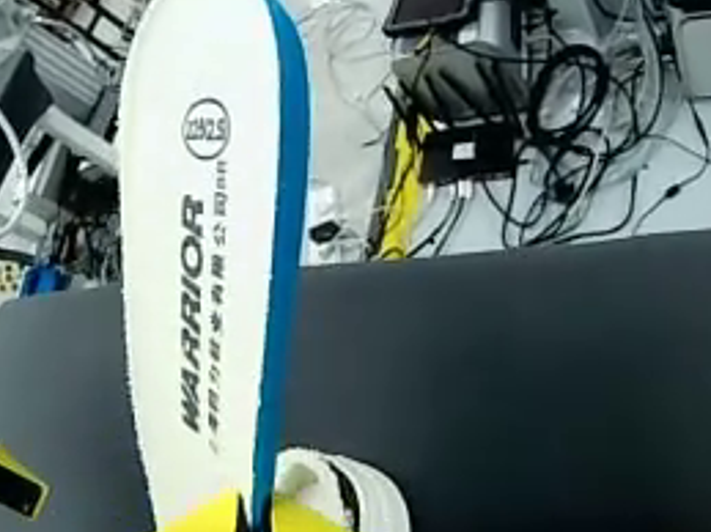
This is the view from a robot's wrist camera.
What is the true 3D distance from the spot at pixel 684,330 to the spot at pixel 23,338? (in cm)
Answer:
61.2 centimeters
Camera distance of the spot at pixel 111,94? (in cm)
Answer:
174.7 centimeters
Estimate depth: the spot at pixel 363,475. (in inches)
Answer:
10.6 inches
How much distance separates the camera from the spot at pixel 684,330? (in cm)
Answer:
23.5 centimeters
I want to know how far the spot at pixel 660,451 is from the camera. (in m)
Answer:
0.220 meters
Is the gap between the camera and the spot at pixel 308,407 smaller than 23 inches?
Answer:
Yep
